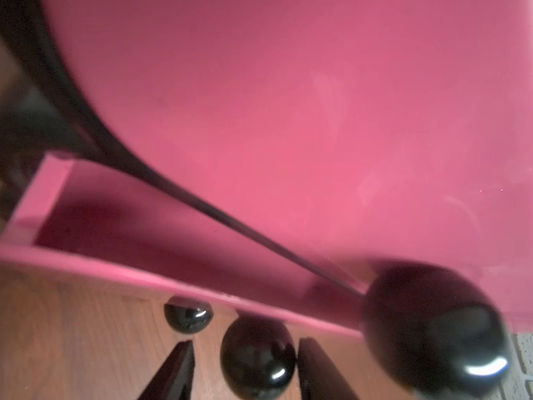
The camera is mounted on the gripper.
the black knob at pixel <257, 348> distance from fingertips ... 11 mm
